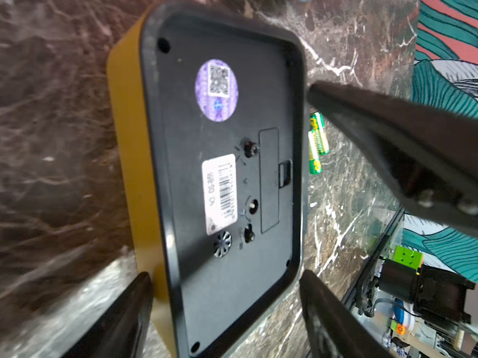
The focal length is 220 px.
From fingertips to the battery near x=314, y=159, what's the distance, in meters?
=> About 0.154 meters
